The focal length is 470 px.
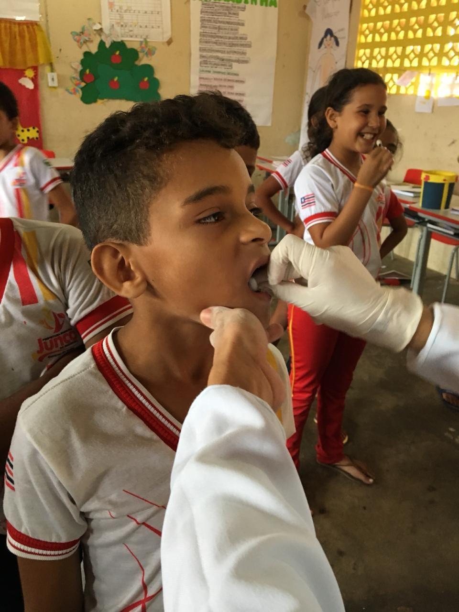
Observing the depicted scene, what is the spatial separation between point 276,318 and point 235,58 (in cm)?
394

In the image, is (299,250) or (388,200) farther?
(388,200)

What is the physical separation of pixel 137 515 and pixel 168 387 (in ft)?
0.70

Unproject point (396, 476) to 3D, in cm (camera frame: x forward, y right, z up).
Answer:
(207, 74, -75)

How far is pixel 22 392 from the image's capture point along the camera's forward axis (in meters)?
0.98

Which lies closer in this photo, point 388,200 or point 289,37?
point 388,200

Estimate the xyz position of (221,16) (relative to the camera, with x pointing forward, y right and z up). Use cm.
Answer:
(469, -8, 289)

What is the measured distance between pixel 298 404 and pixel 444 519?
0.75m

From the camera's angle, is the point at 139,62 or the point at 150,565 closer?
the point at 150,565

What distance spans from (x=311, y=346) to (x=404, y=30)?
3.44m

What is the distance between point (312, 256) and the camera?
0.82 m

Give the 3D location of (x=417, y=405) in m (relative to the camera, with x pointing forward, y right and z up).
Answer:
(2.58, 1.03, -0.55)

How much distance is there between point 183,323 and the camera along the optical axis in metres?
0.85

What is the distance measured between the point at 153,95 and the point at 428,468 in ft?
13.9

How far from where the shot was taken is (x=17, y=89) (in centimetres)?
434

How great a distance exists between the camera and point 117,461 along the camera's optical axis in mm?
747

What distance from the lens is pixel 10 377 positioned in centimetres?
102

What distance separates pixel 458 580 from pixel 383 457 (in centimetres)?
61

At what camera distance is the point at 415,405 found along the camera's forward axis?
2.59 metres

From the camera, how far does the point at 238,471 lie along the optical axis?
45 centimetres

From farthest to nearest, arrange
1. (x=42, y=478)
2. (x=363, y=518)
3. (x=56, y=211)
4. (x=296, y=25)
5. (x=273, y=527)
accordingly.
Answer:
(x=296, y=25) → (x=56, y=211) → (x=363, y=518) → (x=42, y=478) → (x=273, y=527)

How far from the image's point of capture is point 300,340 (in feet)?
5.69

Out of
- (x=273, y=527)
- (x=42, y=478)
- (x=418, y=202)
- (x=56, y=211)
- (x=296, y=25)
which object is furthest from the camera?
(x=296, y=25)
